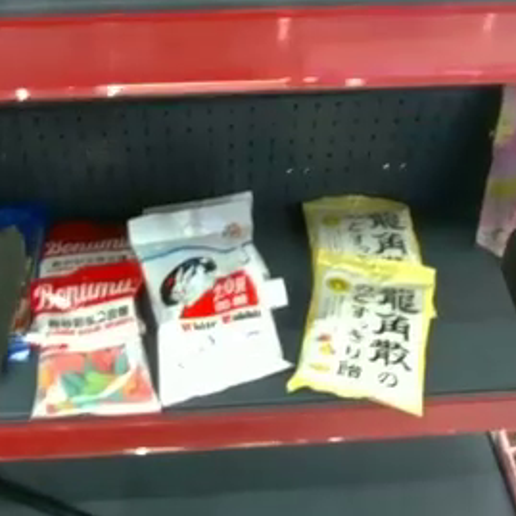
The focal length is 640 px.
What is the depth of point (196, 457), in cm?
101.9
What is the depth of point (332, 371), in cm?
64.0
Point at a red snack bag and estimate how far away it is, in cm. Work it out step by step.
Location: (93, 376)
Opposite edges: (92, 268), (96, 414)
Size in pixels = √((96 − 92)² + (414 − 268)²) = 146 px
Actual size ≈ 16.1 cm
Depth = focal length × actual size / size in pixels = 640 × 16.1 / 146 = 70.6 cm
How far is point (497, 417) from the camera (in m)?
0.664
